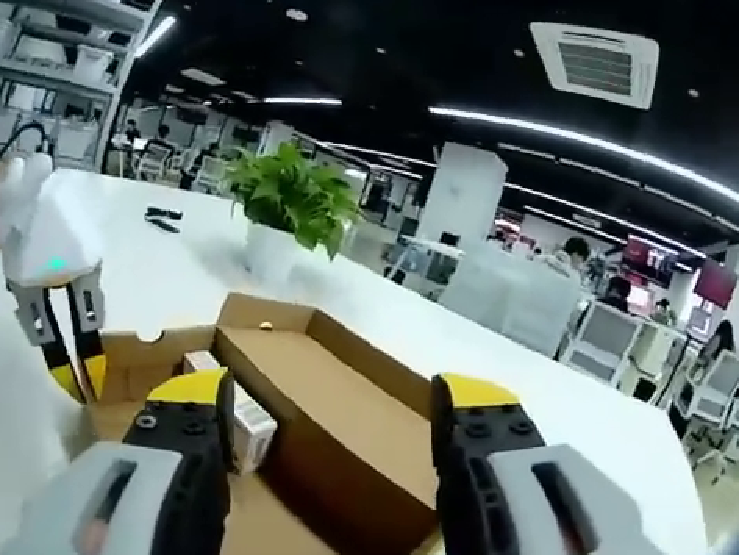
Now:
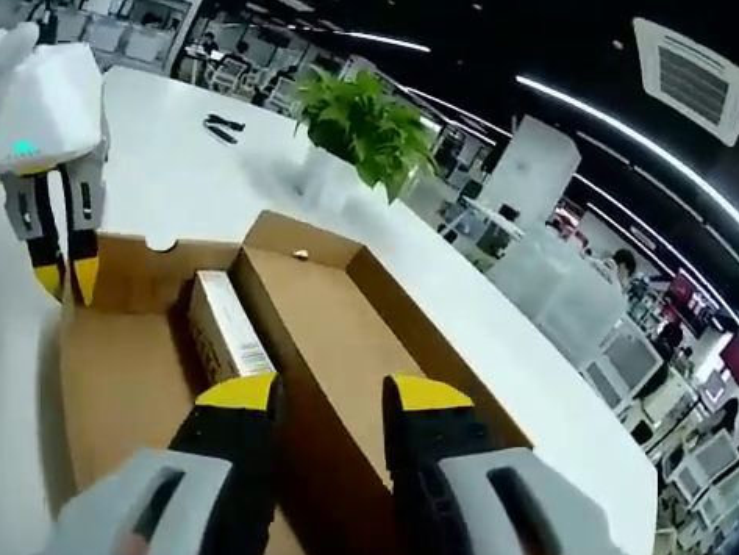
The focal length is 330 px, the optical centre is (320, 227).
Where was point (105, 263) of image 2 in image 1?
[110, 358]
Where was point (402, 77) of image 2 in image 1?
[319, 133]
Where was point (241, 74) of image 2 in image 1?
[166, 158]
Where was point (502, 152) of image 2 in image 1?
[430, 183]
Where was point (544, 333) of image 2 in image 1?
[508, 338]
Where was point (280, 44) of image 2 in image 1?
[198, 122]
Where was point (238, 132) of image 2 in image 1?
[177, 220]
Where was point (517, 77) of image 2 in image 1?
[430, 108]
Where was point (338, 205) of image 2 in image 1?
[284, 275]
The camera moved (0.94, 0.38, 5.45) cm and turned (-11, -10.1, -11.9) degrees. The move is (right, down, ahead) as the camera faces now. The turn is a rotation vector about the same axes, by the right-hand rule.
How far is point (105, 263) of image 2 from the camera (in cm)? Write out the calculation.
Same point in image 1: (110, 358)
Lens distortion: too large to triangulate
Estimated depth ≈ 22.3 cm
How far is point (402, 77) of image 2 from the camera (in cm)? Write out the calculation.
Same point in image 1: (319, 133)
Lens distortion: too large to triangulate
Estimated depth ≈ 505.9 cm
